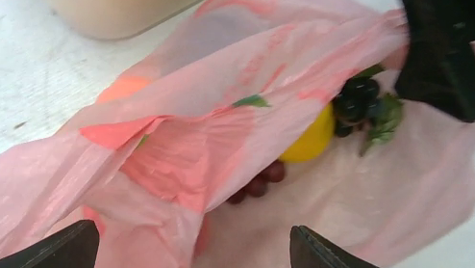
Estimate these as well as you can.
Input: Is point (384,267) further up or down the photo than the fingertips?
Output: Down.
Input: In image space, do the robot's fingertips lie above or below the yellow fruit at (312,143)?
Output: Below.
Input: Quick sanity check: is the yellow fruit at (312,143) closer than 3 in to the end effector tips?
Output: nope
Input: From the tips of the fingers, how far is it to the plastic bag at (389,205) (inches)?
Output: Approximately 9.9 in.
